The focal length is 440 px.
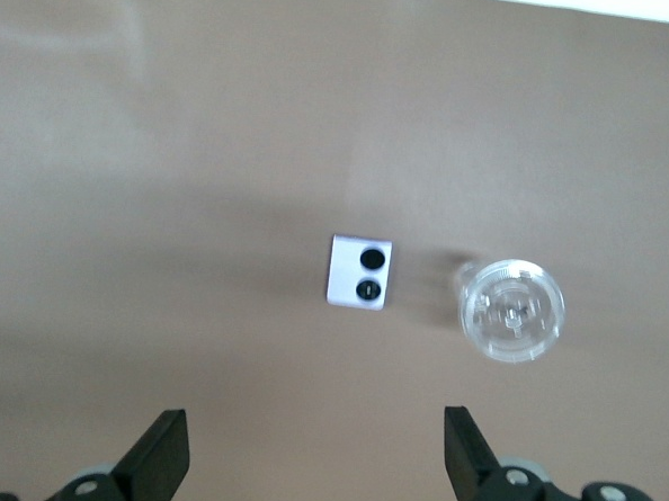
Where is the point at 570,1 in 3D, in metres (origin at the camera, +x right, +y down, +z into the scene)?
(0.277, -0.292, 0.503)

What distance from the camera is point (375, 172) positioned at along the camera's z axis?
0.547 meters

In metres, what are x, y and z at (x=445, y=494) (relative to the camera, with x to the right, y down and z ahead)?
(0.154, 0.338, 0.591)

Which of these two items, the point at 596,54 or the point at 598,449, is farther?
the point at 598,449

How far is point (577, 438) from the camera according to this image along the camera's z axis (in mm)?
566

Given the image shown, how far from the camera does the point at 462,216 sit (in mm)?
544

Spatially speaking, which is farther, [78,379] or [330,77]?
[78,379]

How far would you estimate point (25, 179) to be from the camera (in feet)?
1.920

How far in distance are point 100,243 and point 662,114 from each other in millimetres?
726

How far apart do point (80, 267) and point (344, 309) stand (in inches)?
14.20

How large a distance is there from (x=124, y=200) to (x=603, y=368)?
2.177ft

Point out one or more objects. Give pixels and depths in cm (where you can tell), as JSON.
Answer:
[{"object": "phone", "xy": [358, 274], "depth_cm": 56.2}, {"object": "glass", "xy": [510, 311]}]

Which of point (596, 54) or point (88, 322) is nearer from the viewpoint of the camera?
point (596, 54)

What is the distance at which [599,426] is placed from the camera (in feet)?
1.843

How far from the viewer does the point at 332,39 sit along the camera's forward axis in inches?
20.96

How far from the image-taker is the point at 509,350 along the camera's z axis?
0.420m

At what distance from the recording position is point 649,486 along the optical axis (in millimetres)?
566

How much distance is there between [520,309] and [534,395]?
0.214m
